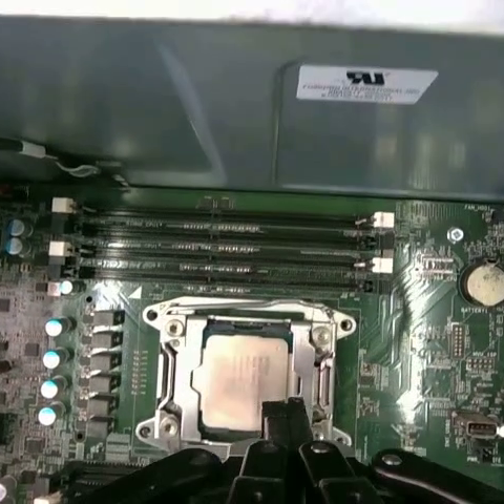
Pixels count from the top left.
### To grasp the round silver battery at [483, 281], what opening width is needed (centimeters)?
2.3 cm.

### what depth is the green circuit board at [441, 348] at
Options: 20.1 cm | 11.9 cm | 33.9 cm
20.1 cm

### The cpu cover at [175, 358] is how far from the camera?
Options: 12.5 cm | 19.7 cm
19.7 cm

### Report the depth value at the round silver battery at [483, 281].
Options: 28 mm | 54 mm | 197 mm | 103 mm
197 mm

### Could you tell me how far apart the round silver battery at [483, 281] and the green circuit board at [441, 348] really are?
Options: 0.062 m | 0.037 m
0.037 m

